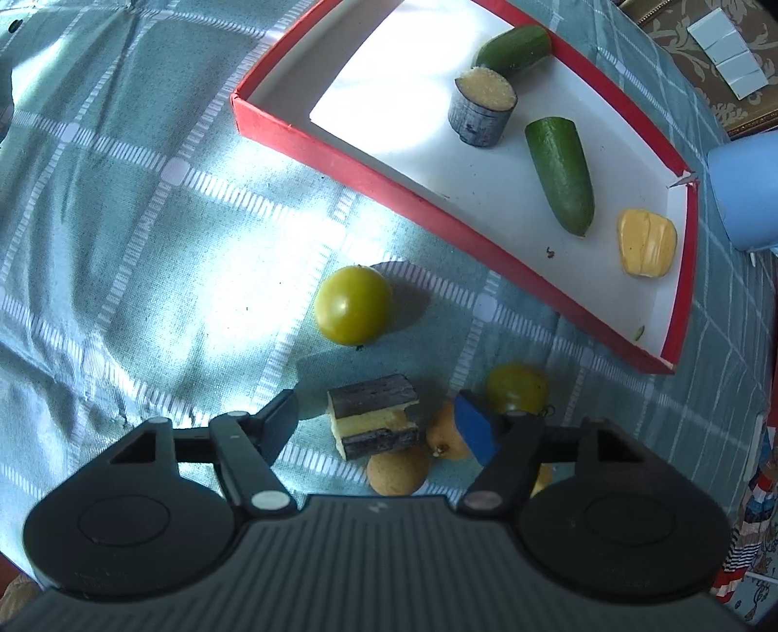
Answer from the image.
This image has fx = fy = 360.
the spot where the small cucumber at pixel (552, 139) is: what camera-relative move (left/right, up/down, forward/back) gets the yellow-green round tomato at pixel (352, 306) there?
=> 4.4 inches to the right, 3.8 inches up, 1.2 inches forward.
Is the 0.7 inches opening of the gripper wide enough for the yellow-green round tomato at pixel (352, 306)?
=> No.
